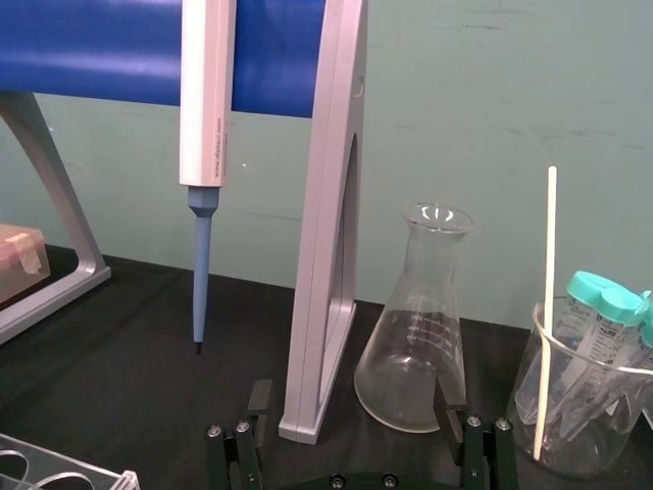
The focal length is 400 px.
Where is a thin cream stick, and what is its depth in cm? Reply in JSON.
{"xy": [548, 307], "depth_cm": 26.3}
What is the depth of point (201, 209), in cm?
23.5
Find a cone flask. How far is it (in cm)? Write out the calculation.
Position in the image: (413, 327)
Opposite edges: (408, 432), (415, 206)
Span in pixels = √((415 − 408)² + (432 − 206)²) = 226 px
Actual span ≈ 15.5 cm
Distance = focal length × actual span / span in pixels = 400 × 15.5 / 226 = 27.4 cm
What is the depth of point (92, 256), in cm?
42.6
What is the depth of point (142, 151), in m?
0.731
